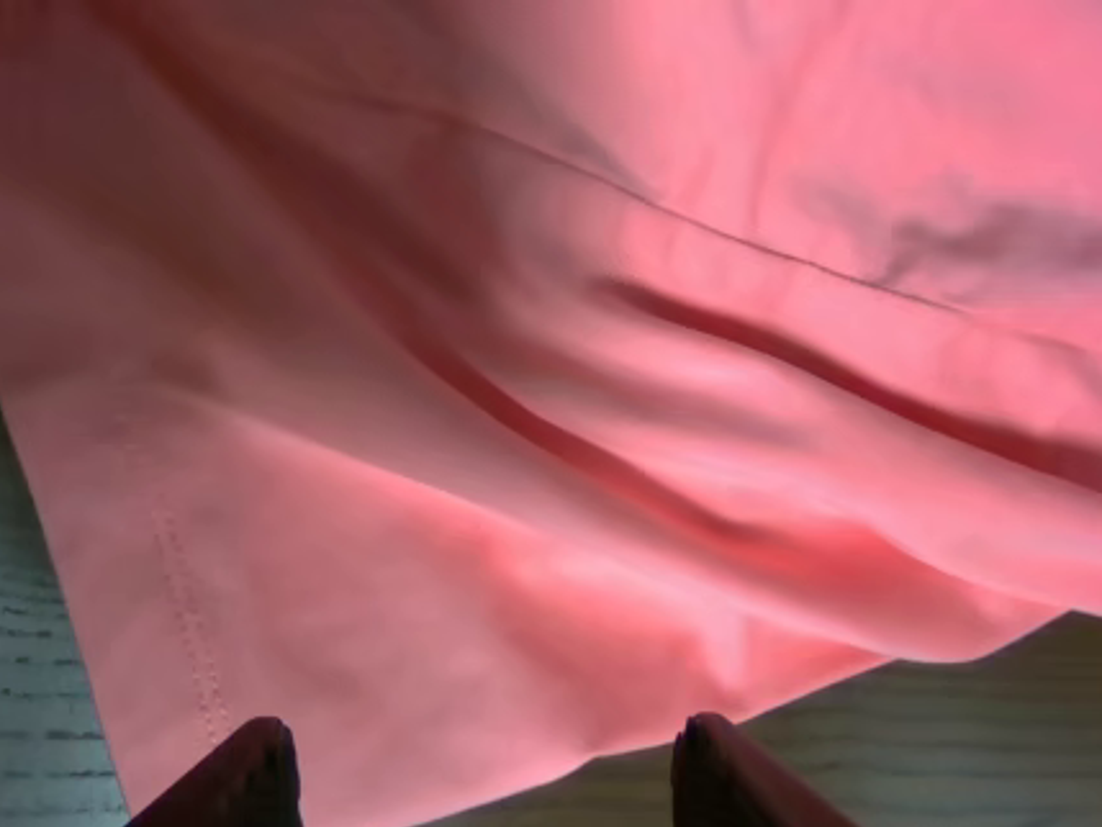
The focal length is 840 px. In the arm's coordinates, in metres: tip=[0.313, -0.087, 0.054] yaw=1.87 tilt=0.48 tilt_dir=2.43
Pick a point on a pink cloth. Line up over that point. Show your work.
Pink cloth: at (630, 358)
Spot straight below the gripper: (335, 573)
Gap right in the picture: about 0.061 m
Gap up in the picture: about 0.039 m
Picture right, in the arm's axes = (cos(yaw), sin(yaw)) = (cos(1.87), sin(1.87)) = (-0.295, 0.956)
Picture up, in the arm's axes = (-sin(yaw), cos(yaw)) = (-0.956, -0.295)
Move = gap right * picture right + gap up * picture up = 0.061 * (-0.295, 0.956) + 0.039 * (-0.956, -0.295) = (-0.055, 0.047) m
New position = tip + move = (0.313, -0.087) + (-0.055, 0.047) = (0.258, -0.040) m
Length of the move = sqrt((-0.055)^2 + 0.047^2) = 0.072 m
Lined up to begin with (within 0.02 m)? 0.072 >= 0.02, so no
